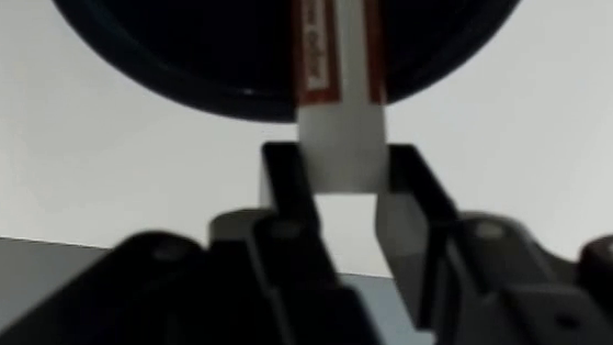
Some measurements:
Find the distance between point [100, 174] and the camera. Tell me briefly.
About 34 cm from the camera.
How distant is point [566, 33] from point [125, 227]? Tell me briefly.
Estimated: 20 cm.
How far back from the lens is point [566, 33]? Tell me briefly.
28 cm, roughly.
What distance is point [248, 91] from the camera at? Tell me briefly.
19 cm, roughly.
